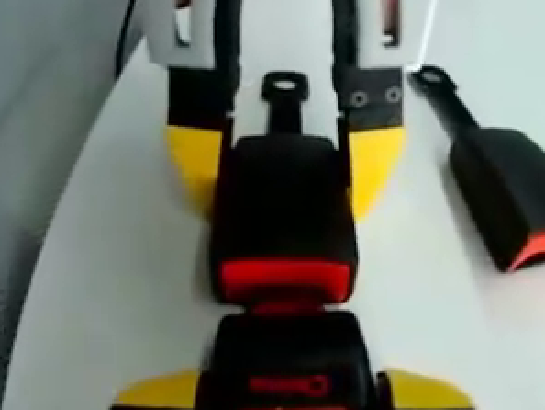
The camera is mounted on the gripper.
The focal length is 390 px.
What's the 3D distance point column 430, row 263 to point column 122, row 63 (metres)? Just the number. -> 0.269
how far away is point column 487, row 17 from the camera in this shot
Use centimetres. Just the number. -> 32.5
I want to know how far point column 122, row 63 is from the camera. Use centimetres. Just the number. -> 28.4
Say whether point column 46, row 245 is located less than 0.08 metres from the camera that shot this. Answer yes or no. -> No
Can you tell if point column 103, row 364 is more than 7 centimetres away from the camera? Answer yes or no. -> Yes
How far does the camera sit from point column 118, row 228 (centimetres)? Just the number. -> 16.7
